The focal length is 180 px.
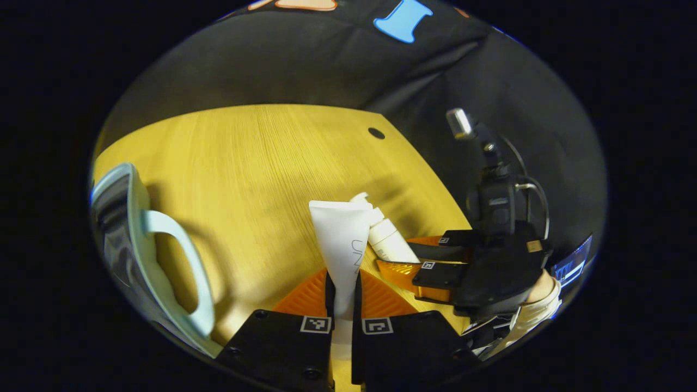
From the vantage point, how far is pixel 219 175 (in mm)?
236

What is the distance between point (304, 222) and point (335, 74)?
0.429 meters

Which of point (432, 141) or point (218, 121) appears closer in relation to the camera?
point (218, 121)

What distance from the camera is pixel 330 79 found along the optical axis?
1.182ft

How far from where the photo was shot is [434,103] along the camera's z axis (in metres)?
0.588

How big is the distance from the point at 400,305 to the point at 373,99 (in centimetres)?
62.8

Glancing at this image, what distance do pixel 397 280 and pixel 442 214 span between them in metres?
0.332

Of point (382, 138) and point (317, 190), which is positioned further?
point (382, 138)

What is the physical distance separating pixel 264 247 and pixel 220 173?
166 millimetres

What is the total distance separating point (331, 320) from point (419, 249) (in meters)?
0.246

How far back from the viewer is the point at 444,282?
16.0cm

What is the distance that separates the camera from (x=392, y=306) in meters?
0.085

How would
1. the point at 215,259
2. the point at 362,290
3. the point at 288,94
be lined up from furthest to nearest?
the point at 288,94 → the point at 215,259 → the point at 362,290

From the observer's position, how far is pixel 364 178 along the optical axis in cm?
38.1

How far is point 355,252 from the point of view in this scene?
0.130m

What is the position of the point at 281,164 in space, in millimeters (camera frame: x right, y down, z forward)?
(-127, -74, 308)

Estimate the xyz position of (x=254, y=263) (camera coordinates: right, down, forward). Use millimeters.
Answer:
(-125, 97, 192)

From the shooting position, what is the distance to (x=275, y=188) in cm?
27.4

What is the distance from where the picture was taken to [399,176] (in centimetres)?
44.7

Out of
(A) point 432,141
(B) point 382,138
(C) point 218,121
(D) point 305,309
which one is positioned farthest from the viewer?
(A) point 432,141

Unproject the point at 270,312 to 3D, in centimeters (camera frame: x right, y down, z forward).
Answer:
(-4.2, 6.9, 6.8)

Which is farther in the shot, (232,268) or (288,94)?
(288,94)

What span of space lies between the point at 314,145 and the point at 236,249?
293 millimetres
